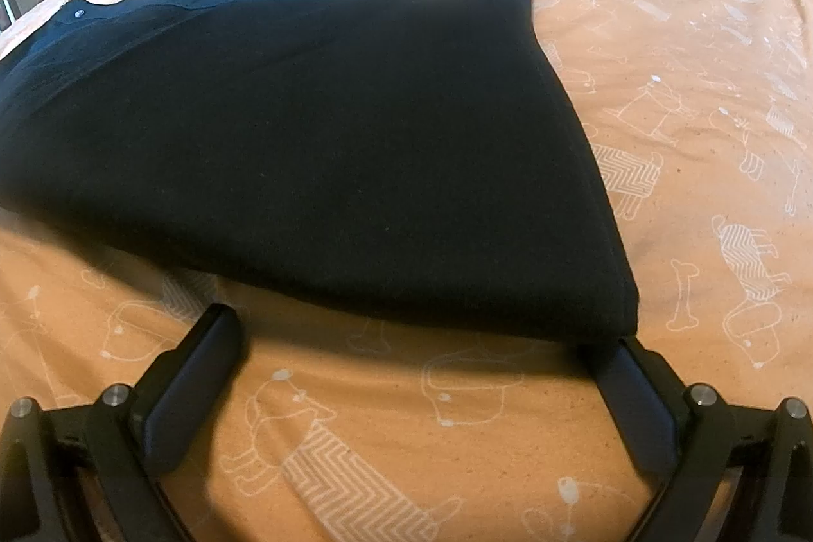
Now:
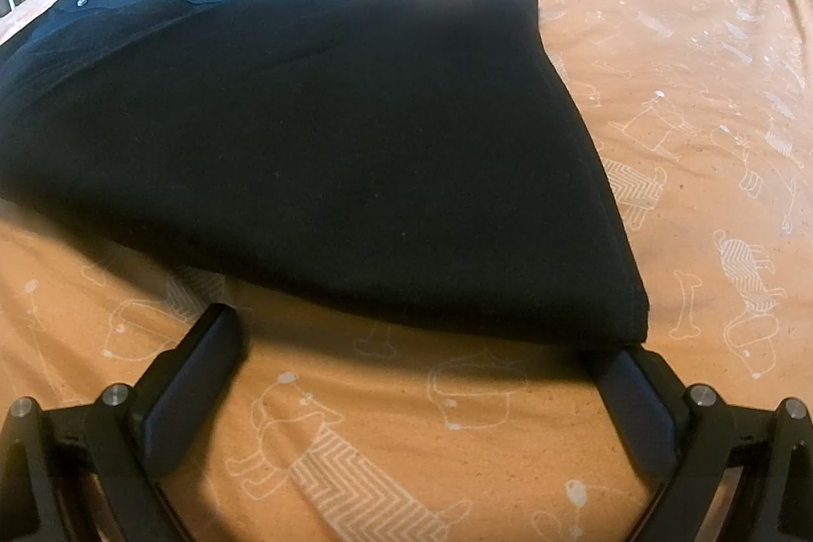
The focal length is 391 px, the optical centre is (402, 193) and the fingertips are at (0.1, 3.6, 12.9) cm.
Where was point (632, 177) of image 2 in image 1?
[628, 162]
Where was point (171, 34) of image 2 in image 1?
[165, 40]
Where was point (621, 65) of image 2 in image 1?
[616, 50]
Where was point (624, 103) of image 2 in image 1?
[619, 89]
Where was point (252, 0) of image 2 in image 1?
[245, 3]
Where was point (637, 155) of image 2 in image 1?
[632, 141]
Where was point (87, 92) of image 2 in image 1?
[83, 102]
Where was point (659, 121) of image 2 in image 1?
[656, 106]
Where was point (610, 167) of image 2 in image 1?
[605, 154]
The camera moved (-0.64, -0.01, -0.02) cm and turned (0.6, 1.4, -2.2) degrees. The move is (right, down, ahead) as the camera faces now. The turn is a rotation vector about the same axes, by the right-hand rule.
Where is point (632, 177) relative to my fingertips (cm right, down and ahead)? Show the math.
Same point in image 1: (628, 162)
Lens distortion: too large to triangulate
Depth by eye ≈ 14.0 cm
Right of the camera ≈ 9.5 cm
Down from the camera ≈ -0.6 cm
Offset = (right, down, depth) − fingertips = (9.5, -0.6, 14.0) − (0.1, 3.6, 12.9) = (9.4, -4.2, 1.1) cm
Between the fingers? no
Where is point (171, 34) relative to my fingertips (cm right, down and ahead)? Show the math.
Same point in image 1: (165, 40)
Lens distortion: too large to triangulate
Depth by eye ≈ 17.3 cm
Right of the camera ≈ -12.6 cm
Down from the camera ≈ -8.7 cm
Offset = (right, down, depth) − fingertips = (-12.6, -8.7, 17.3) − (0.1, 3.6, 12.9) = (-12.7, -12.3, 4.4) cm
Between the fingers? no
